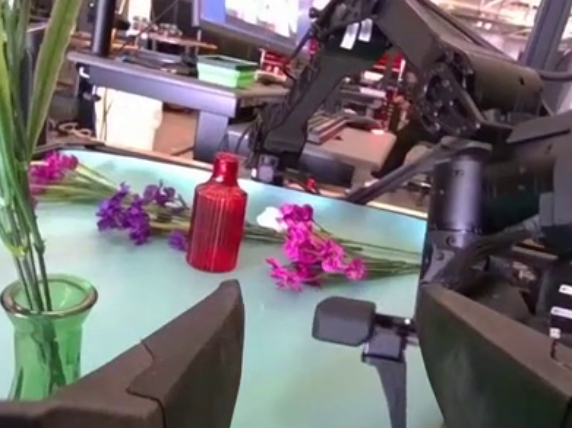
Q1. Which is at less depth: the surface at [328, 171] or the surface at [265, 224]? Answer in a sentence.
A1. I'd say the surface at [265, 224].

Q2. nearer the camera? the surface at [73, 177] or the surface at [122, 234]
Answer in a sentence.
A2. Pretty sure it's the surface at [122, 234].

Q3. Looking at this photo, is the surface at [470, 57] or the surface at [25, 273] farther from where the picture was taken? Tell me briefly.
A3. Probably the surface at [470, 57].

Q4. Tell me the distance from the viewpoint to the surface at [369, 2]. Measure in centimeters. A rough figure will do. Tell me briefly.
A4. 44 centimetres or so.

